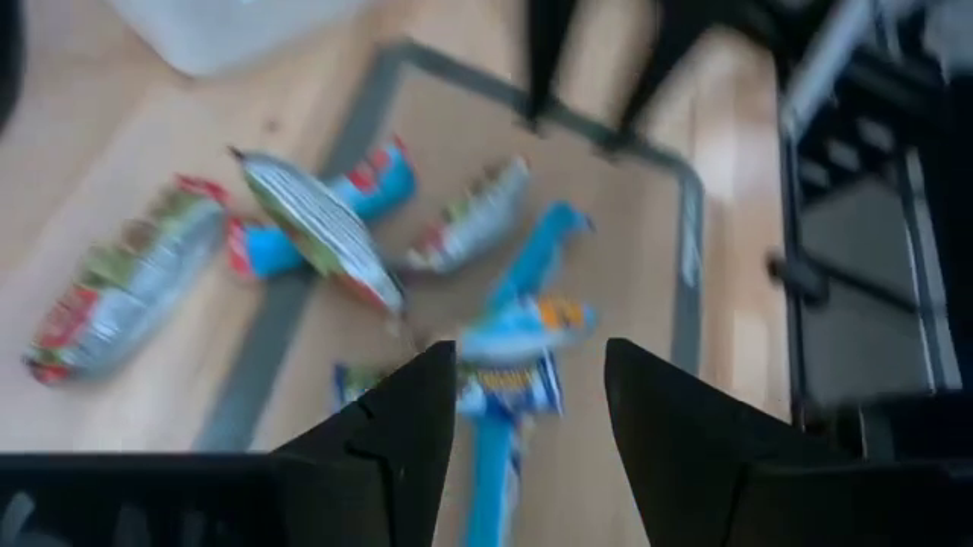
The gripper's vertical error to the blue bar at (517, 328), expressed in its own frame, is 2.7 inches down.
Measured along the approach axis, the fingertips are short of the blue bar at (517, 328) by 6.4 inches.
